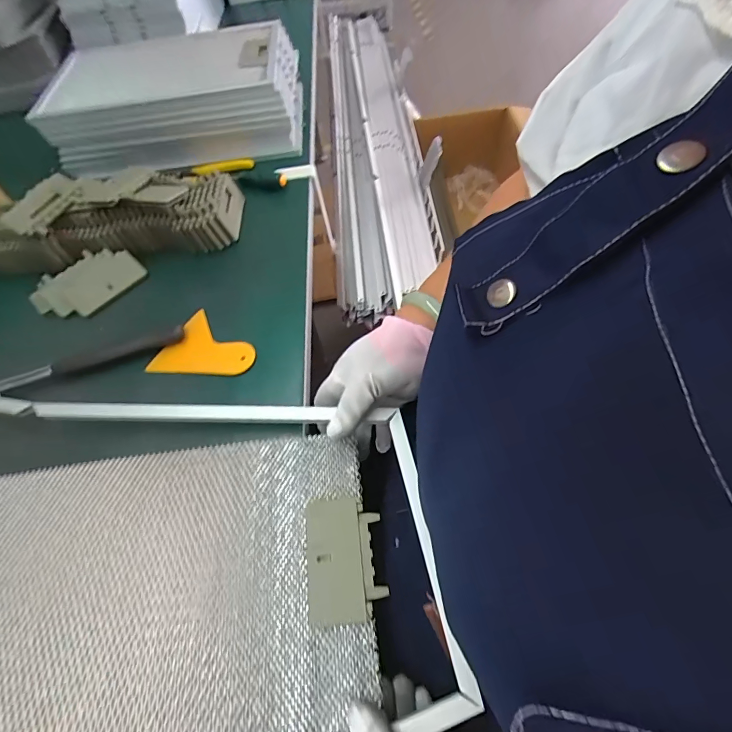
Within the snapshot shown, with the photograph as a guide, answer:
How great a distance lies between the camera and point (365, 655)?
0.893ft

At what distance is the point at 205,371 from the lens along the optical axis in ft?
1.320

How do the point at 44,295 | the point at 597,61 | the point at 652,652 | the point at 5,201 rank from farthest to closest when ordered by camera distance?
1. the point at 5,201
2. the point at 44,295
3. the point at 597,61
4. the point at 652,652

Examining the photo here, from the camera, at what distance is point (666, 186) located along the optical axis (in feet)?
0.492

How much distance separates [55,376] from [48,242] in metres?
0.172

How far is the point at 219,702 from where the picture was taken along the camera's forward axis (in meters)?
0.260

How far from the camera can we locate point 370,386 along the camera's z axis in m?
0.327

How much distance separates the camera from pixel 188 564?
1.003 ft

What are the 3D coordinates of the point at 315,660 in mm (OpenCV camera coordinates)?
(-34, 201, 273)

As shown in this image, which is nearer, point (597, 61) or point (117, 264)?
point (597, 61)

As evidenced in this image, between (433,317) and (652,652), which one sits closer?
(652,652)

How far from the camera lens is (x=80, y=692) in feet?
0.877

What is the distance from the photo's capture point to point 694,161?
0.479 ft

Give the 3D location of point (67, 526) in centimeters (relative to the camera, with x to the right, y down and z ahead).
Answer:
(-24.6, 13.2, 32.9)

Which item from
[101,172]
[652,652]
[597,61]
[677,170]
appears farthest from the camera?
[101,172]

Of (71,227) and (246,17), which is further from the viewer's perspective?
(246,17)

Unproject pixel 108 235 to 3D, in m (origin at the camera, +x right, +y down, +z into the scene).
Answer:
(-0.308, -0.156, 0.478)

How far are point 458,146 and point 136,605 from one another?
1.104 metres

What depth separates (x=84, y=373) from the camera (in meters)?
0.412

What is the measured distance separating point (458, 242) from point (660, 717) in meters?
0.219

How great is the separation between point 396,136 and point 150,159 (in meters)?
0.512

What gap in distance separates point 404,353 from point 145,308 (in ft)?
1.052

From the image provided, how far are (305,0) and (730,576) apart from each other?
1273 mm
